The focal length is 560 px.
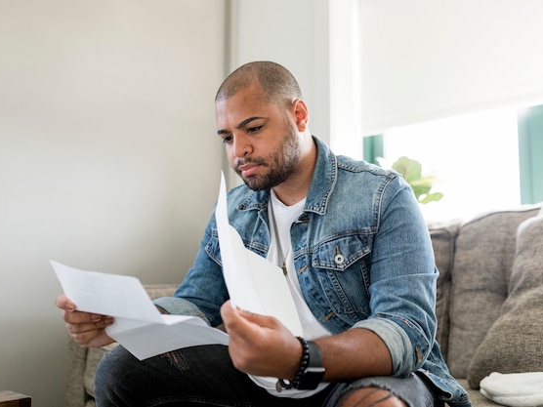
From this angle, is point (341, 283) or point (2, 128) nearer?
point (341, 283)

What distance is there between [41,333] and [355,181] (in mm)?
1589

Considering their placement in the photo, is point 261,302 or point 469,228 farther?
point 469,228

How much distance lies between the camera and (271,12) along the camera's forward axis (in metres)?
2.77

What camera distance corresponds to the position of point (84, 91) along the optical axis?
2.38m

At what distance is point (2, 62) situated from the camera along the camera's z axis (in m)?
2.16

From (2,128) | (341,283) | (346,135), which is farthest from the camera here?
(346,135)

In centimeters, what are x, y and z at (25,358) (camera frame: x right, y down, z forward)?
(-95, 60, 214)

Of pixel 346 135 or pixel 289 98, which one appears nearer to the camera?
pixel 289 98

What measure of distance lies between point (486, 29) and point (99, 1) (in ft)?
5.41

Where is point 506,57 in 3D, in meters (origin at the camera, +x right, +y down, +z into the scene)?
(0.90, -0.56, 2.15)

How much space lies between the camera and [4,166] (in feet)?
7.02

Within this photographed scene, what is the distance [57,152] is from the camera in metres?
2.28

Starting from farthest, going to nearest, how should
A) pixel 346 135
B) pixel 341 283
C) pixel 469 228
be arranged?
pixel 346 135 > pixel 469 228 > pixel 341 283

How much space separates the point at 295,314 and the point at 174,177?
1.89 metres

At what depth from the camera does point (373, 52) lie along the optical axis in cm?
262

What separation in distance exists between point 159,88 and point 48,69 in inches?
21.2

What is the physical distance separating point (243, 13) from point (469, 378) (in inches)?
86.4

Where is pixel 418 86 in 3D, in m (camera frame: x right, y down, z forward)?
(0.64, -0.51, 2.43)

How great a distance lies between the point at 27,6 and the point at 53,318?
4.16ft

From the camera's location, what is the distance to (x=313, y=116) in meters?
2.52

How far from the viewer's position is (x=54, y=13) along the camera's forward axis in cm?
232

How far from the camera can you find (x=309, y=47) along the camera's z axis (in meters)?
2.55
